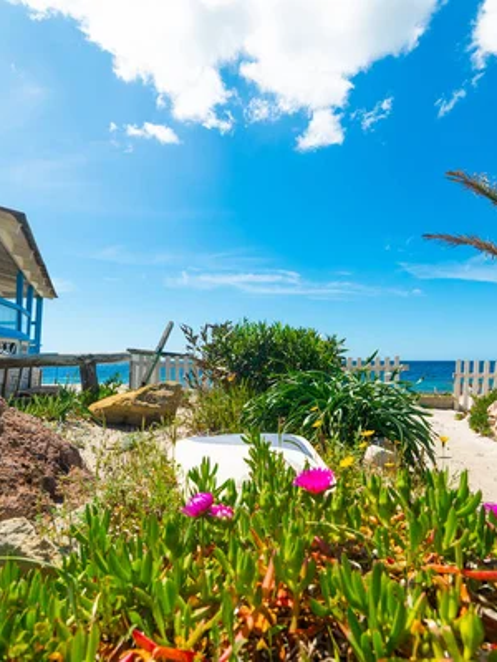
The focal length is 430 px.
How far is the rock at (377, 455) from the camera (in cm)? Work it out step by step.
Opposite edges: (363, 456), (396, 456)
True size ≈ 25.2 cm
Size in pixels = 396 − 363 = 33 px
Distance = focal length × true size / size in pixels = 430 × 25.2 / 33 = 328.4 cm
